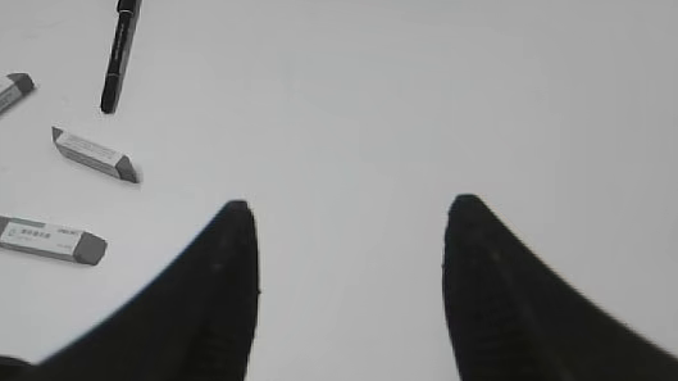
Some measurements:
<question>How far apart sideways are the gripper tips and the eraser at pixel (16, 234), and in what direction?</question>
<answer>Best guess: 18.3 centimeters left.</answer>
<question>Let me know the depth of the eraser at pixel (16, 234).</question>
<answer>Its depth is about 34.8 centimeters.</answer>
